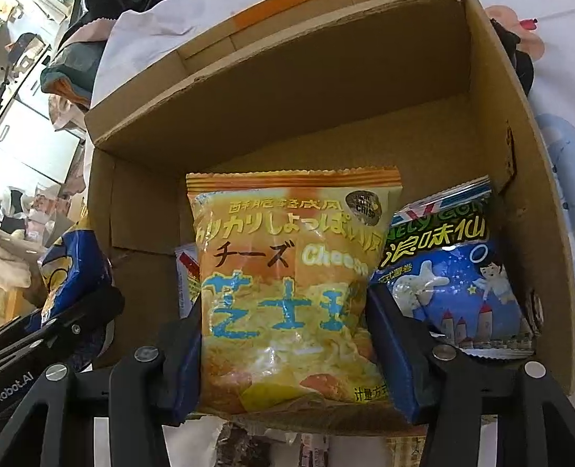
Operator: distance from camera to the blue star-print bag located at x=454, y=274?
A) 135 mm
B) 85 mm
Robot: A)
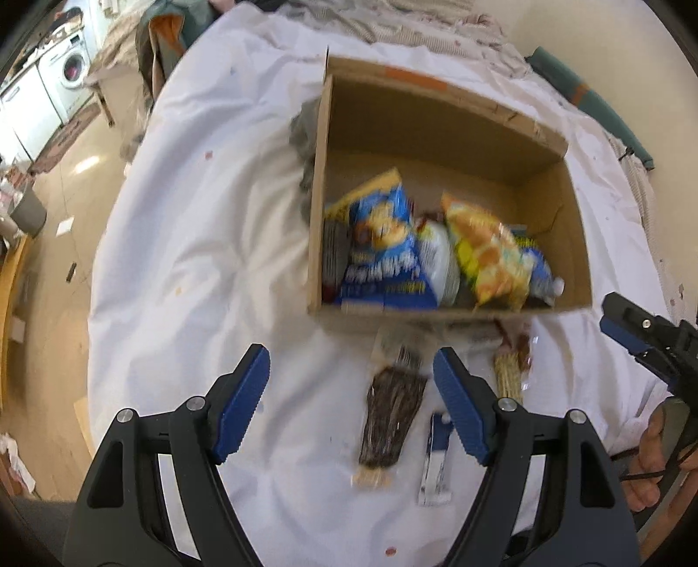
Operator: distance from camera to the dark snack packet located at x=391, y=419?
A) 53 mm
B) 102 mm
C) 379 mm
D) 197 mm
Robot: D)
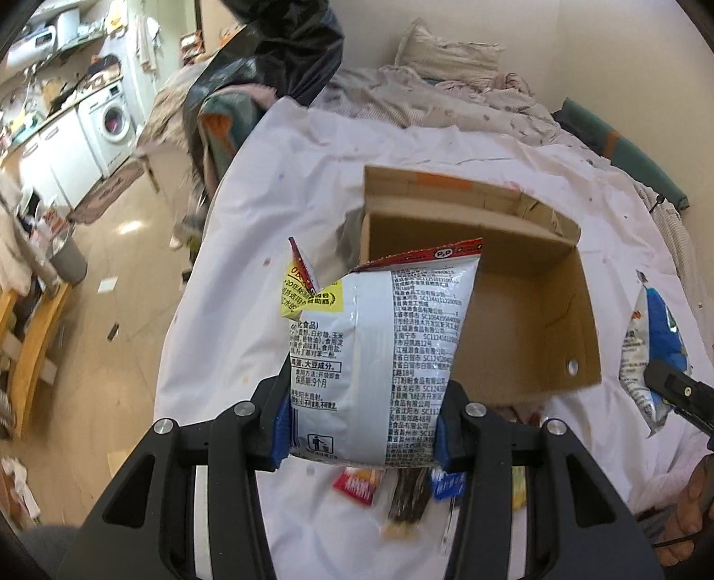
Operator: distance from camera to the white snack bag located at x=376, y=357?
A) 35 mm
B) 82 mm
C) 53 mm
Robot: B)
